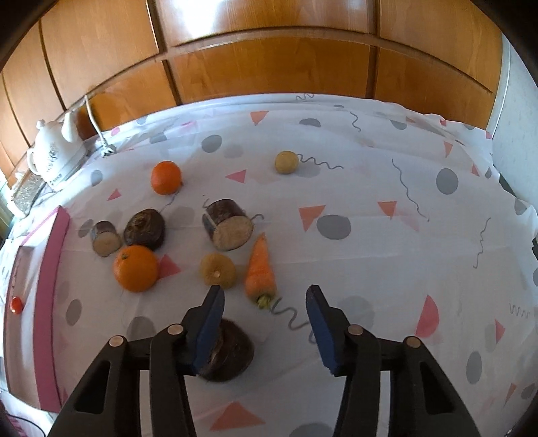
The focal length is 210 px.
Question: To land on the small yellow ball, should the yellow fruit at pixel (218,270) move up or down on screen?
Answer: up

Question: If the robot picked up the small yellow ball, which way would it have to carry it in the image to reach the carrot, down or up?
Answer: down

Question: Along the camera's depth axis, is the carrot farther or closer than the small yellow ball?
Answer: closer

